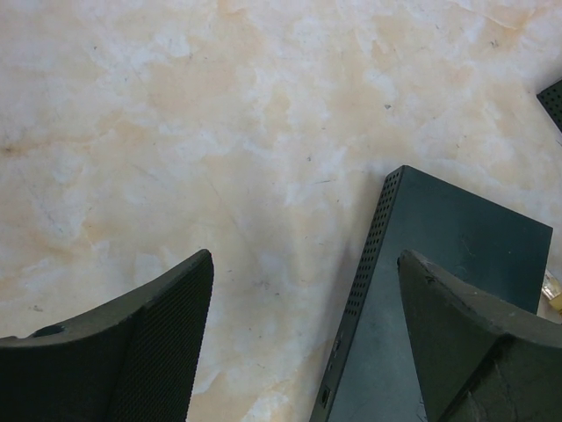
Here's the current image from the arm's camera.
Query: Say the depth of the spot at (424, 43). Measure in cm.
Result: Approximately 25.0cm
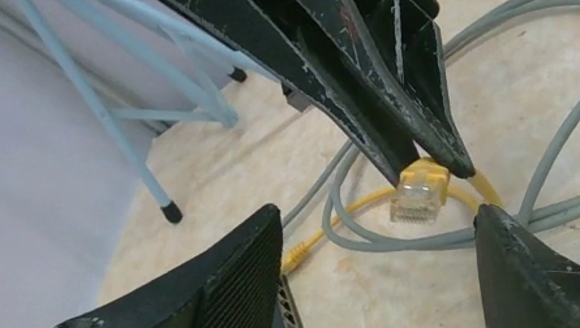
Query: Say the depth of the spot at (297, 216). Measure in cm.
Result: Approximately 53.5cm
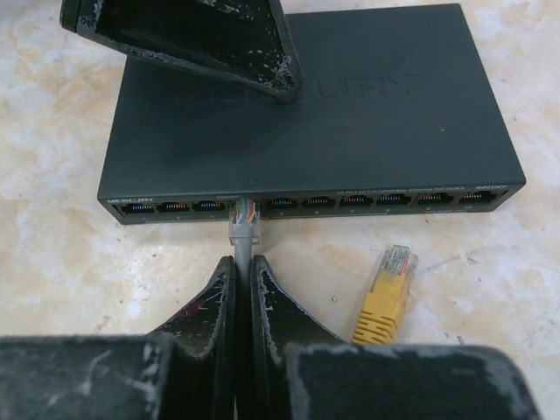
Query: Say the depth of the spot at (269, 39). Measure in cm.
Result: Approximately 13.9cm
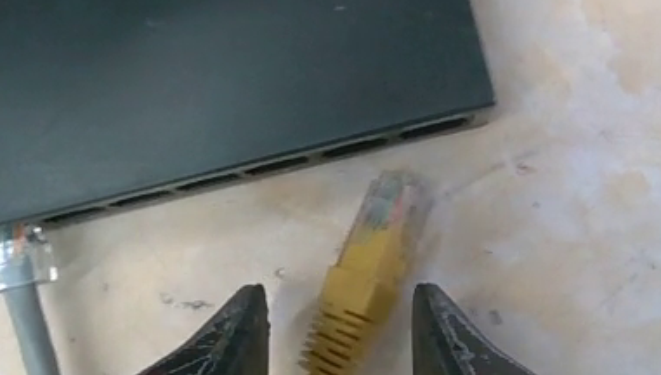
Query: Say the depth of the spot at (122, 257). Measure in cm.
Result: Approximately 16.8cm
